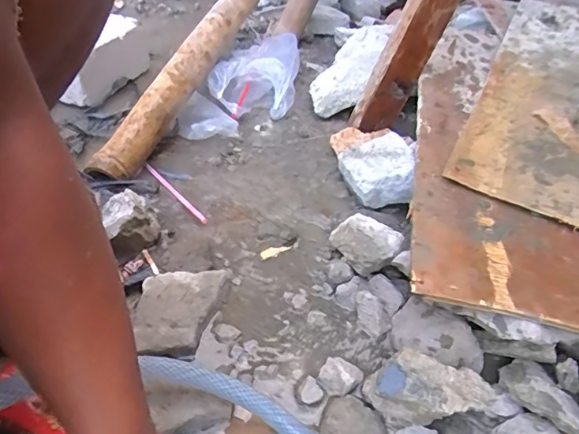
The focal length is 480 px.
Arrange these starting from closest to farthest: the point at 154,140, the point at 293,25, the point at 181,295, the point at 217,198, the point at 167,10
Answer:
1. the point at 181,295
2. the point at 217,198
3. the point at 154,140
4. the point at 293,25
5. the point at 167,10

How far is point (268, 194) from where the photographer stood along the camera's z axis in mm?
708

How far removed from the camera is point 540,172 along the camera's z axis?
615mm

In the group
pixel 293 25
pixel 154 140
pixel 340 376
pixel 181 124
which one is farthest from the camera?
pixel 293 25

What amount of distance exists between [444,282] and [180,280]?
287 millimetres

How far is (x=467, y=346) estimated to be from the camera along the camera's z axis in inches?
19.36

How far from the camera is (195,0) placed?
1363 millimetres

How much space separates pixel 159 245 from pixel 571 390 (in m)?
0.490

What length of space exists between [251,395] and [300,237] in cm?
25.3

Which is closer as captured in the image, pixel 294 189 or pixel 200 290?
pixel 200 290

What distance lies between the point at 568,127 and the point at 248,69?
53.4cm

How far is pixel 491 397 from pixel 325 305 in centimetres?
19.5

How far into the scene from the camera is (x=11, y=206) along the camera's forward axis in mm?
250

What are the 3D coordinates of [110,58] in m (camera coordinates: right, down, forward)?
(-0.381, -0.337, 1.016)

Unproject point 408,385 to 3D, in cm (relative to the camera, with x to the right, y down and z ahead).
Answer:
(11.1, 15.7, 44.6)

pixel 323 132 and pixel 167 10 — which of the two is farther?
pixel 167 10

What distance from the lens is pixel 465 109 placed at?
735mm

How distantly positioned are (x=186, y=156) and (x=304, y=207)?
246mm

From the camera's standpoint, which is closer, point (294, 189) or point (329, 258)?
point (329, 258)

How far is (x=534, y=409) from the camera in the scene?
441 mm

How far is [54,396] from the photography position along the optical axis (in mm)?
266

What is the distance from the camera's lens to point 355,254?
57.3cm

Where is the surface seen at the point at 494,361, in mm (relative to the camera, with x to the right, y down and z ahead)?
(223, 156, 518)
